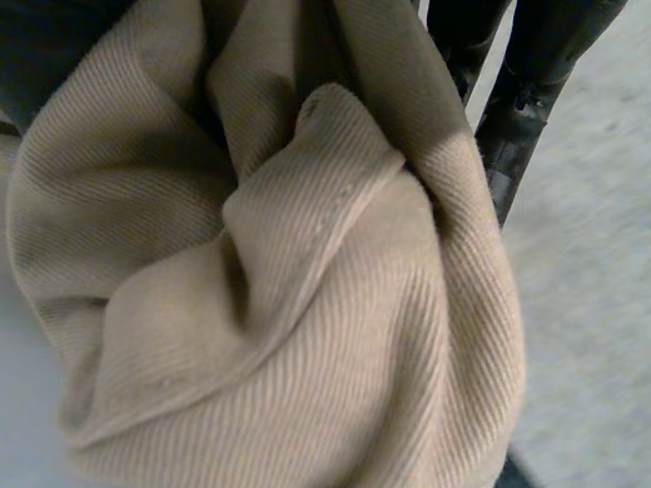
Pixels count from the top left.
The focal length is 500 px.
Question: Tell me if pixel 542,359 is beyond 1100 mm from the camera. True or false?
Answer: false

Question: depth from camera for pixel 645,80
(in mm)
Answer: roughly 455 mm

Question: Distance of pixel 625,317 from the lens in mm?
Answer: roughly 481 mm

Question: Tell me the distance between the camera and pixel 575,387. (in mm)
Answer: roughly 503 mm

Question: How far is pixel 615,74 from where the picture was taken in mm?
Answer: roughly 462 mm

